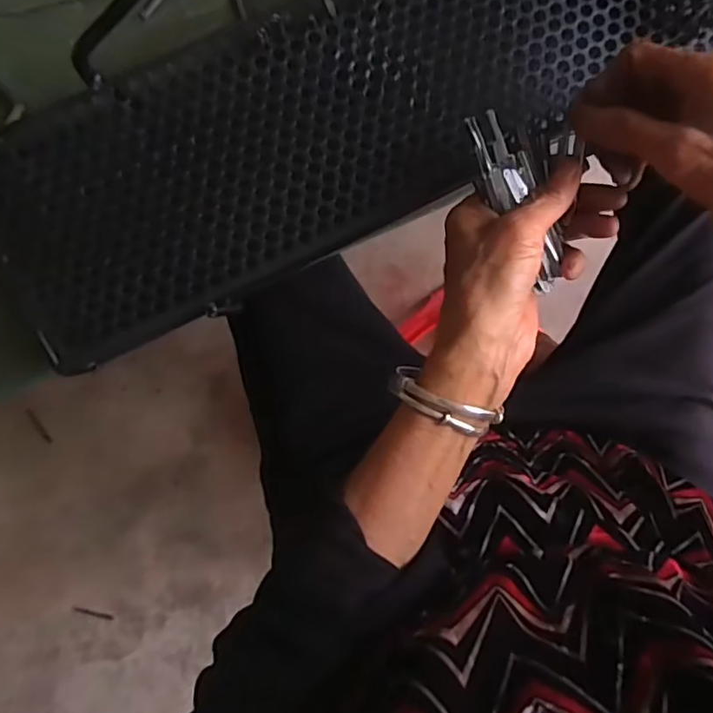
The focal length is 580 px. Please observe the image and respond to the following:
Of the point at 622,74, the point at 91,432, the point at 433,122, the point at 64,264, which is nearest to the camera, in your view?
the point at 622,74

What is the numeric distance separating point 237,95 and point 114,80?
71 millimetres

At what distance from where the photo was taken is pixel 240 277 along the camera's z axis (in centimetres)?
37.0

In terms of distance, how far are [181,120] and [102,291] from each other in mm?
114

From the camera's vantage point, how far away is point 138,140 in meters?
0.36

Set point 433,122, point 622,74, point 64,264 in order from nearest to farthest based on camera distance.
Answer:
point 622,74 → point 433,122 → point 64,264

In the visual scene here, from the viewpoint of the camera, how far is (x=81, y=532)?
112.1 cm

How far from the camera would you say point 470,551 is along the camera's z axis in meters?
0.38

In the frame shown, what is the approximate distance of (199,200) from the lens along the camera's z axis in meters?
0.37

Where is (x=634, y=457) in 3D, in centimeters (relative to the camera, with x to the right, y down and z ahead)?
(21.5, 7.6, 41.9)

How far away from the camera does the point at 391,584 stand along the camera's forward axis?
307mm

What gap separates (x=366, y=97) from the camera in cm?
34.8

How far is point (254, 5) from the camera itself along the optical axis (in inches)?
16.01

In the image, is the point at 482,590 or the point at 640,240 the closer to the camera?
the point at 482,590

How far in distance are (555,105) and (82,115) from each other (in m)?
0.29

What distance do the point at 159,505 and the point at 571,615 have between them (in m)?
0.94

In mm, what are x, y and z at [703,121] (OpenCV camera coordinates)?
(171, -116, 248)

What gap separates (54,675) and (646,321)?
1157 mm

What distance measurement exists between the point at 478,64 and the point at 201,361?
81.0cm

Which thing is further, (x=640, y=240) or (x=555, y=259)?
(x=640, y=240)

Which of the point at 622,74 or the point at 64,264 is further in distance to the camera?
the point at 64,264

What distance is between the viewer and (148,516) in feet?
3.67

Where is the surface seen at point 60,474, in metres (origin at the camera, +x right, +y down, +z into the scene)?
(-0.472, 0.186, 1.097)
